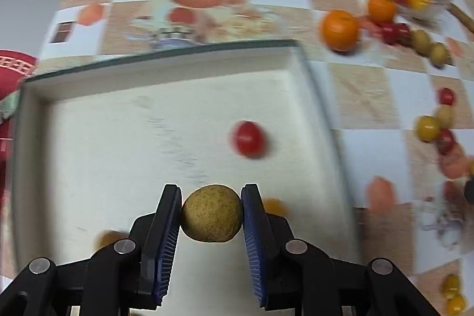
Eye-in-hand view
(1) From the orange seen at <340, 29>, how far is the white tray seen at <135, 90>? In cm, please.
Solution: About 17.6cm.
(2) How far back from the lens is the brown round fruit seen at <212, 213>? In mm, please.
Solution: About 105mm.
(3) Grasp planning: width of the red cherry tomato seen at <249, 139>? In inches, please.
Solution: About 0.8in.
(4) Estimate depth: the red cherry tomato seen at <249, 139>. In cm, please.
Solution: About 17.9cm.
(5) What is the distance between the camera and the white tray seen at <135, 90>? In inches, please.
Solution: About 8.3in.
